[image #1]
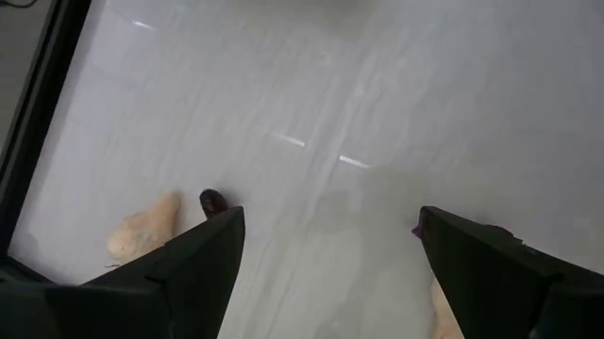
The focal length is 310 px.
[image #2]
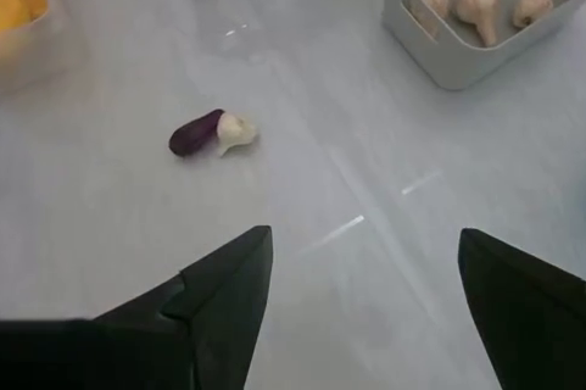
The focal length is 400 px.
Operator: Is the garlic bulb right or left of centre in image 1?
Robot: Left.
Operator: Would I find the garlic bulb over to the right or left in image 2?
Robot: Right.
